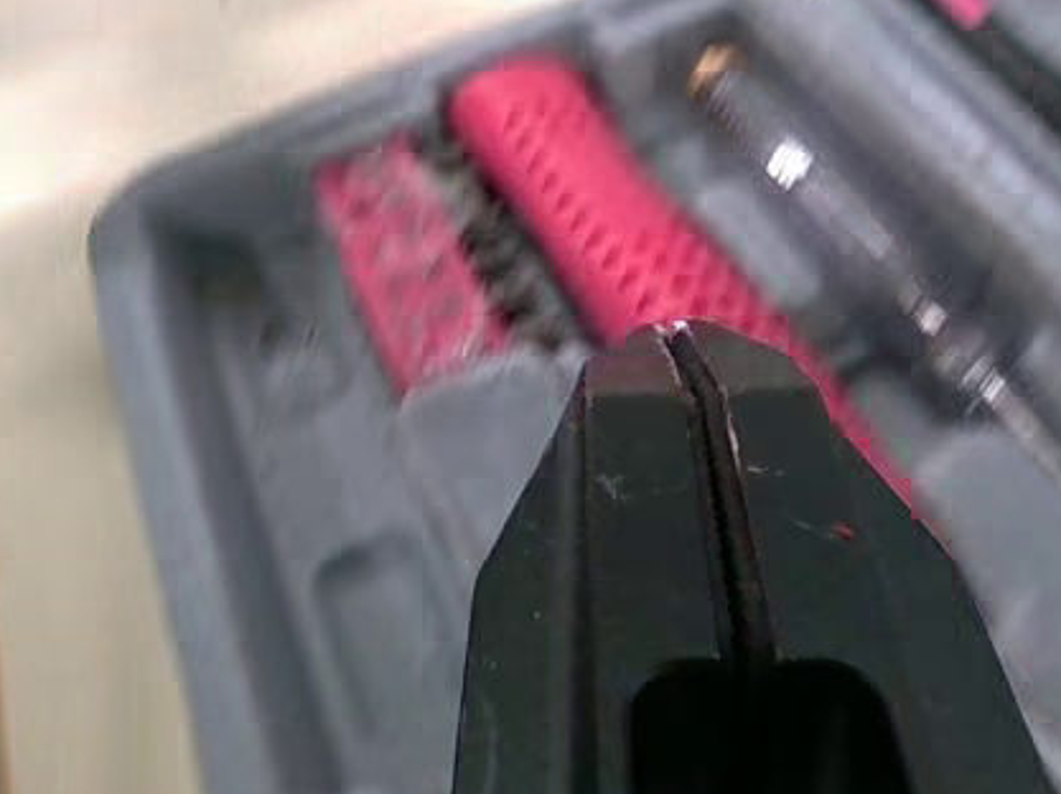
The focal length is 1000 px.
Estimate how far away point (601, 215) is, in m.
0.146
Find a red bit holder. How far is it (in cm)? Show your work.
Location: (428, 319)
Endpoints: (351, 285), (459, 240)
Span in pixels = √((459 - 351)² + (285 - 240)²) = 117 px
Physical span ≈ 1.7 cm
Distance = focal length · physical span / span in pixels = 1000 · 1.7 / 117 = 14.5 cm
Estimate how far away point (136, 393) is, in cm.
14.0
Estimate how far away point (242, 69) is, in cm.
20.7
